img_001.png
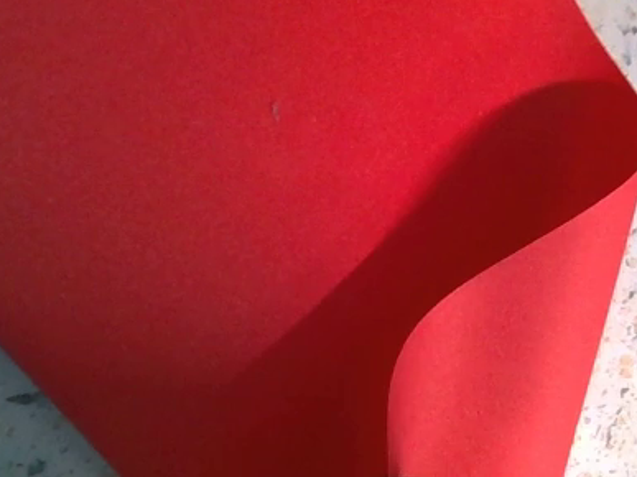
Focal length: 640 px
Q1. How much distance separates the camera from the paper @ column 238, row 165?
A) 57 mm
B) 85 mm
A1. B)

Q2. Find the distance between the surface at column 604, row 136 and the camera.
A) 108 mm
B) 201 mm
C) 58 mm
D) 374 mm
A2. A)

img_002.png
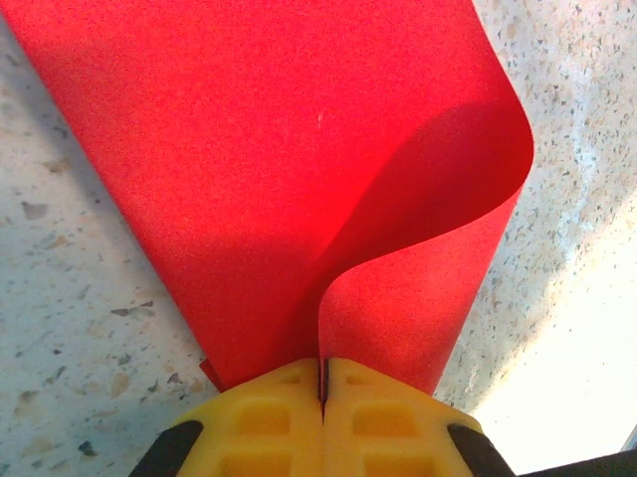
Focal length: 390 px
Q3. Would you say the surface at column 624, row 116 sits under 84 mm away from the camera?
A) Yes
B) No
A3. B)

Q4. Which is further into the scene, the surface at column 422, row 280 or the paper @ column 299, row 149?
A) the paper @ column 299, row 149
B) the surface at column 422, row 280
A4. B)

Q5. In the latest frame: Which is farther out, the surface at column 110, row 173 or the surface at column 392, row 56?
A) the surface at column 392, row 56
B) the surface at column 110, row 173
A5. A)

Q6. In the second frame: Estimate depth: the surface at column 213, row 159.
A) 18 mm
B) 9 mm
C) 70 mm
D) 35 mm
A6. C)

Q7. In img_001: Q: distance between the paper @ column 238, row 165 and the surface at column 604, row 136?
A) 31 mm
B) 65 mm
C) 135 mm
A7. B)

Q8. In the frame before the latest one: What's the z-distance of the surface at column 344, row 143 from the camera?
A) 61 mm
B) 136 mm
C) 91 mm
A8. C)

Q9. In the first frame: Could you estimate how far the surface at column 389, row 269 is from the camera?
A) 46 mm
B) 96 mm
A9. B)

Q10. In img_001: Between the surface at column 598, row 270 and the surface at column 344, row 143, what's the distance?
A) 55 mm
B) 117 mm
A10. A)

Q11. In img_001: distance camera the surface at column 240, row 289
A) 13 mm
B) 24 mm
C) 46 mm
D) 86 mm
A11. D)

